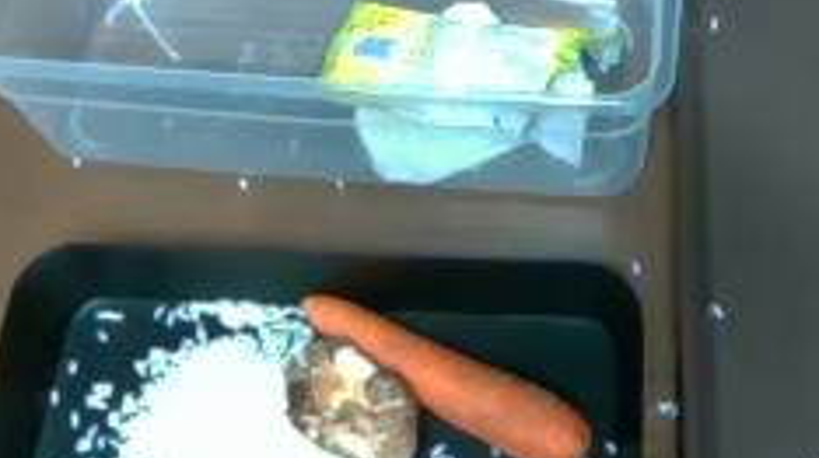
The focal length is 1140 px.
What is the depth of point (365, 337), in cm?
48.0
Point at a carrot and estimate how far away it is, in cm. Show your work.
Location: (470, 393)
Opposite edges: (308, 313), (587, 452)
Size in pixels = sqrt((587 - 308)^2 + (452 - 313)^2) = 312 px
Physical size ≈ 13.2 cm
Distance = focal length * physical size / size in pixels = 1140 * 13.2 / 312 = 48.2 cm
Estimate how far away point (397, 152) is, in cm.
51.3
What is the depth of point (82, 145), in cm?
55.6
